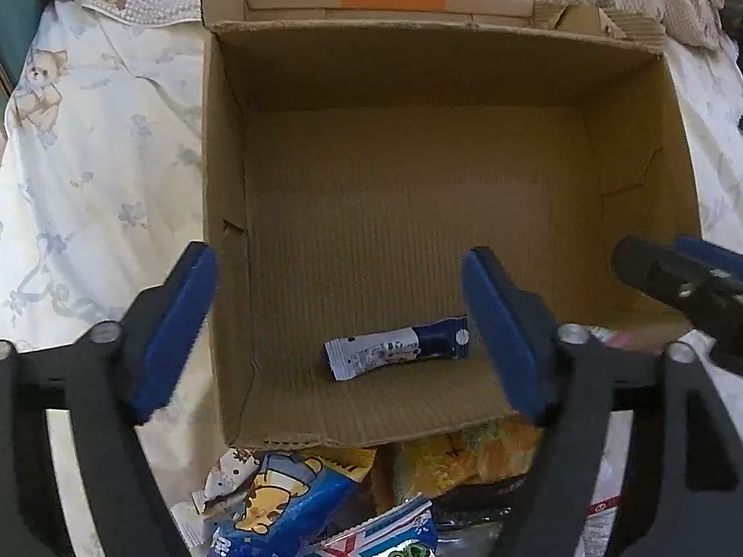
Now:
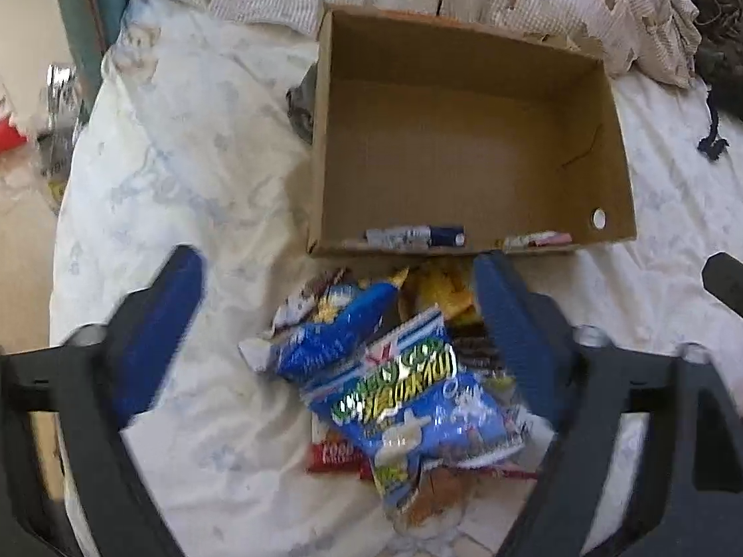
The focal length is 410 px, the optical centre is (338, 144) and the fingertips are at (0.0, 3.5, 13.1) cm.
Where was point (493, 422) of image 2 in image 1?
out of view
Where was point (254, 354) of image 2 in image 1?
[189, 526]
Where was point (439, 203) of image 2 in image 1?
[430, 287]
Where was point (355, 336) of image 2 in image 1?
[300, 545]
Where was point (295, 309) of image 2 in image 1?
[231, 475]
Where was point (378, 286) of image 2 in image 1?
[331, 477]
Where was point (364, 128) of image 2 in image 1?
[304, 188]
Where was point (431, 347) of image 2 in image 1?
out of view
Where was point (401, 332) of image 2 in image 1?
[370, 526]
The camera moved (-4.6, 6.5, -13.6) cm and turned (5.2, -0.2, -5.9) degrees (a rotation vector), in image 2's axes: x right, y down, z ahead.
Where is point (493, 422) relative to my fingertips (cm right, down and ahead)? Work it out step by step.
Same point in image 1: out of view, so can't triangulate
Depth by eye: about 18.2 cm
Right of the camera: about 8.9 cm
Down from the camera: about 15.9 cm
From the fingertips = (right, down, depth) - fingertips = (8.9, 15.9, 18.2) - (0.0, 3.5, 13.1) = (8.9, 12.4, 5.1) cm
If I closed now, would that point be between the fingertips? no
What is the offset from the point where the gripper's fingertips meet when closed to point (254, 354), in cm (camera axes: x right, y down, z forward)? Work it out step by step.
Same point in image 1: (189, 526)
Lens distortion: too large to triangulate
Depth by eye: about 25.8 cm
Right of the camera: about -5.9 cm
Down from the camera: about 14.9 cm
From the fingertips = (right, down, depth) - fingertips = (-5.9, 14.9, 25.8) - (0.0, 3.5, 13.1) = (-5.9, 11.4, 12.7) cm
If I closed now, would that point be between the fingertips? no
